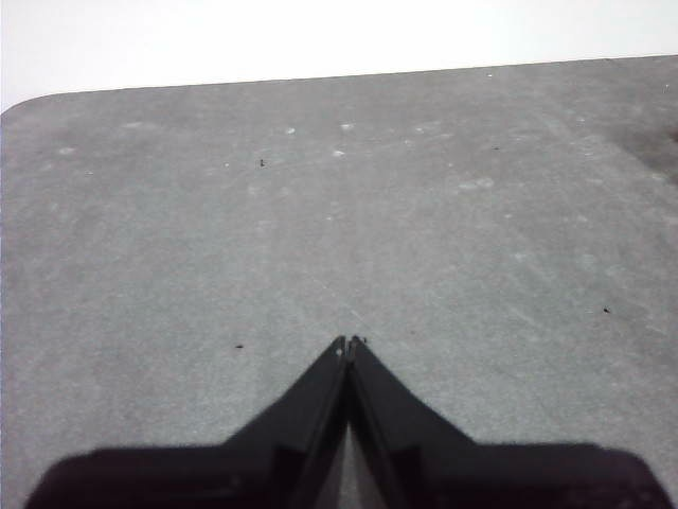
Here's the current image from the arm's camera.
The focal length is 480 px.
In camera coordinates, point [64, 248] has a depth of 0.36 m.
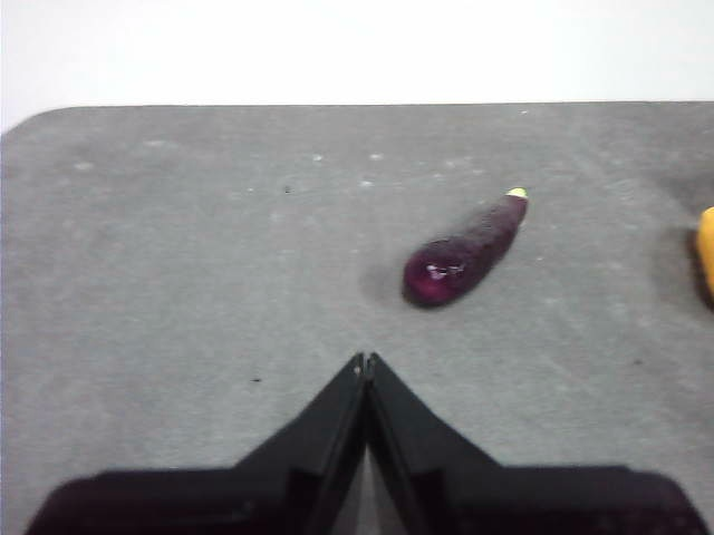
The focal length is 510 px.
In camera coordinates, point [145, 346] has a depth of 0.30 m.
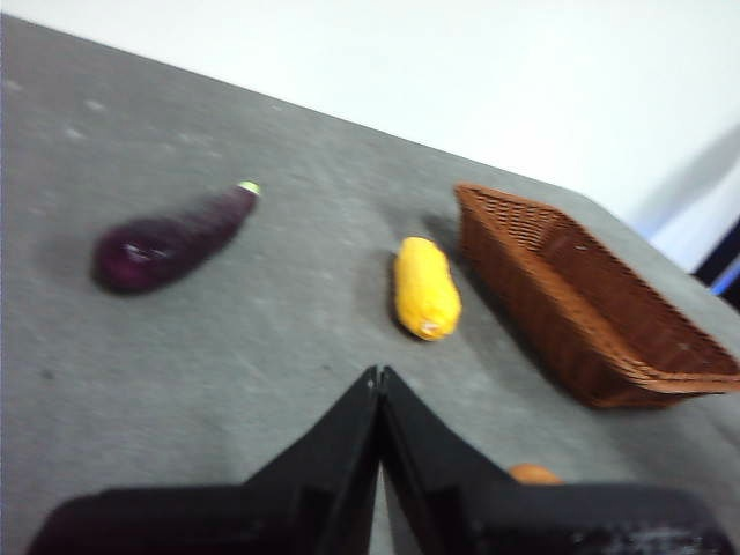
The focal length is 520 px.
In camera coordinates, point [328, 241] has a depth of 0.46 m.
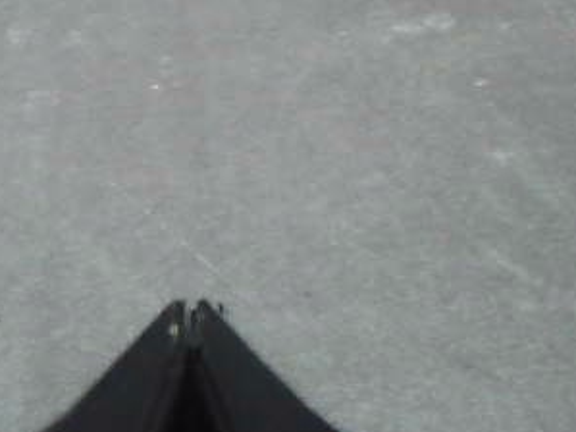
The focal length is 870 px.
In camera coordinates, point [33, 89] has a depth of 0.37 m.
